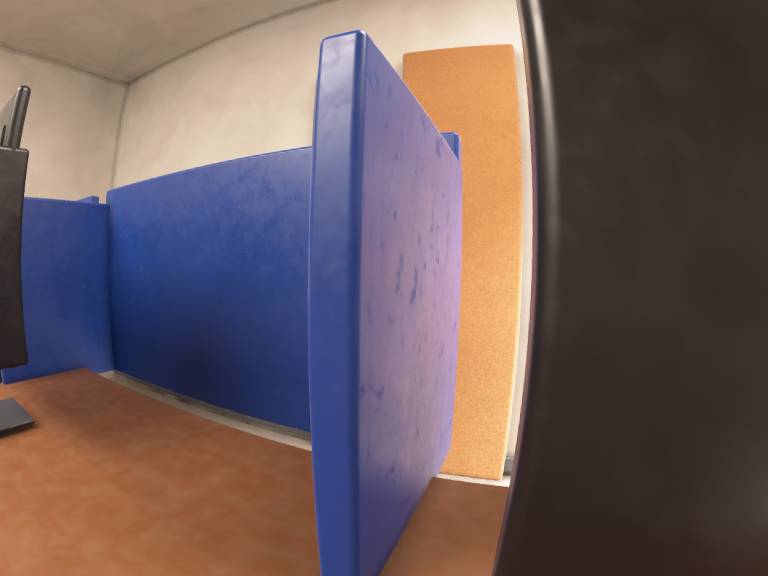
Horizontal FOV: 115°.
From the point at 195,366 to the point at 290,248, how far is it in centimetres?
50.6

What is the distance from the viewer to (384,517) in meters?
0.41

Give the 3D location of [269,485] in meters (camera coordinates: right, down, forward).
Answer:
(-0.205, 0.354, 0.605)

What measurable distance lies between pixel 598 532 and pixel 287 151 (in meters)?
0.95

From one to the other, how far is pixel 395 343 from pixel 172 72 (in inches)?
138.38

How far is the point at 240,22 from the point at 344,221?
2.94 meters

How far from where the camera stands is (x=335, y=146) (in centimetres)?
31.0

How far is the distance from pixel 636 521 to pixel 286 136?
2.48m

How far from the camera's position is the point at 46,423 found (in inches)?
25.62

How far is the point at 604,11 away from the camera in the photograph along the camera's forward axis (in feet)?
0.38

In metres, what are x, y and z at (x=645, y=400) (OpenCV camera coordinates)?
(0.103, 0.044, 0.122)

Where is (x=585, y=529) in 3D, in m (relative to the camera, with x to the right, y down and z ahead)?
(0.090, 0.107, 0.131)

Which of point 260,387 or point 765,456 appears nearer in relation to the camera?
point 765,456

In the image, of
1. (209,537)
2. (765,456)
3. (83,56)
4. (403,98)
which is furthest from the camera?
(83,56)

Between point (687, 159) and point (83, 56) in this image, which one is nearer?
point (687, 159)

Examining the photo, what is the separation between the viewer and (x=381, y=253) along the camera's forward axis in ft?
1.18

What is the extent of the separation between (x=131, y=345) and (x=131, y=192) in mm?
556

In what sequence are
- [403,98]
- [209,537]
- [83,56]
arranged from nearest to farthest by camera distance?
[403,98] → [209,537] → [83,56]

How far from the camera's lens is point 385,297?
376mm

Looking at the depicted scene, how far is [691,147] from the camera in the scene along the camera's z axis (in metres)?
0.11

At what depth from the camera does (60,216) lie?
3.281 feet

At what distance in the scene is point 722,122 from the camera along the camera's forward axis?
0.10 meters

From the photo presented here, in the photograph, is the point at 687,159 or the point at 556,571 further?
the point at 556,571
